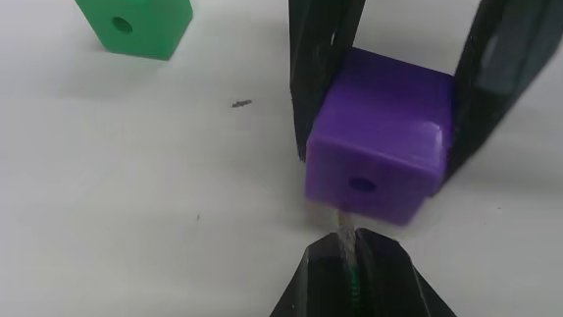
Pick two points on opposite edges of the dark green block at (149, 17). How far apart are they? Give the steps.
Actual size: about 4.0 cm
Edges: (85, 17), (192, 17)
Size in pixels = 192 - 85 = 107 px
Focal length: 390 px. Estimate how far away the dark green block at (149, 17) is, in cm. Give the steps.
Distance = focal length * actual size / size in pixels = 390 * 4.0 / 107 = 14.6 cm
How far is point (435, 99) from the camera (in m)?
0.081
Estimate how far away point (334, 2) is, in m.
0.073
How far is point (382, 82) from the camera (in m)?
0.084
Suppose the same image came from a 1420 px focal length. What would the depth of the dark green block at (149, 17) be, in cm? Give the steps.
Distance = focal length * actual size / size in pixels = 1420 * 4.0 / 107 = 53.1 cm
